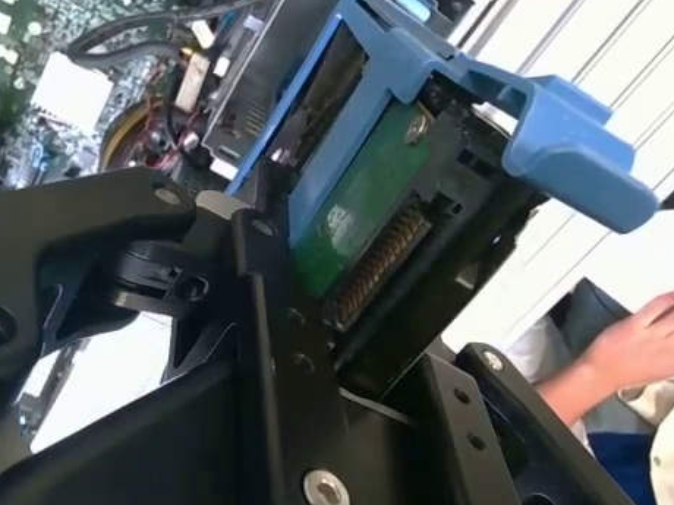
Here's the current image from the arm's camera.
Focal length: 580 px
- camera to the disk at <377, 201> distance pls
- Roughly 4.2in.
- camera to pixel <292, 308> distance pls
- Roughly 3.8in.
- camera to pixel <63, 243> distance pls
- Roughly 3.3in.
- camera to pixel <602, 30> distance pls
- Roughly 16.1in.
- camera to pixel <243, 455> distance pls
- Roughly 2.9in.
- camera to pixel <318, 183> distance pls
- Roughly 5.1in.
